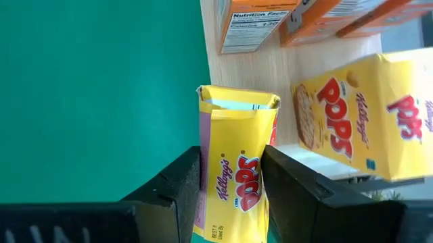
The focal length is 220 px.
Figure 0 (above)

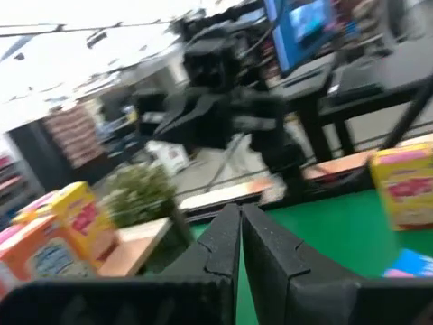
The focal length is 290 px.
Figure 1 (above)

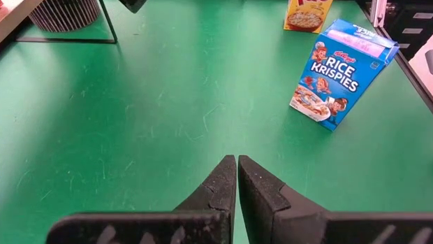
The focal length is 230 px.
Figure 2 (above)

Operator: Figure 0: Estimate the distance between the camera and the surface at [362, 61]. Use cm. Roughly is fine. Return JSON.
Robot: {"answer_cm": 15}
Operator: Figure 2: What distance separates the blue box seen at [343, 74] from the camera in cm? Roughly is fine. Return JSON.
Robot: {"answer_cm": 25}
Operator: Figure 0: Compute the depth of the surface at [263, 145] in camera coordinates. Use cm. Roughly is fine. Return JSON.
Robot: {"answer_cm": 10}
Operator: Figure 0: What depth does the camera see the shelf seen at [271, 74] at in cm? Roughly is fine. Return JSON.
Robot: {"answer_cm": 25}
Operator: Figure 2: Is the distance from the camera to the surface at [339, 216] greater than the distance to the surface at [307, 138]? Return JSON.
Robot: {"answer": false}
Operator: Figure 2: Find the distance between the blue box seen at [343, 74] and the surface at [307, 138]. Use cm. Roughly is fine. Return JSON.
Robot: {"answer_cm": 9}
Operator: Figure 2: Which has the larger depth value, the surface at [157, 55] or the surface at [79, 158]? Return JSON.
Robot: {"answer": "surface at [157, 55]"}
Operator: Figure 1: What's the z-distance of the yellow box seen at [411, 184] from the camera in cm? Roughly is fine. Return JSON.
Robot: {"answer_cm": 40}
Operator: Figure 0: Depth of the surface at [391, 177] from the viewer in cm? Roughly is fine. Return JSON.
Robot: {"answer_cm": 14}
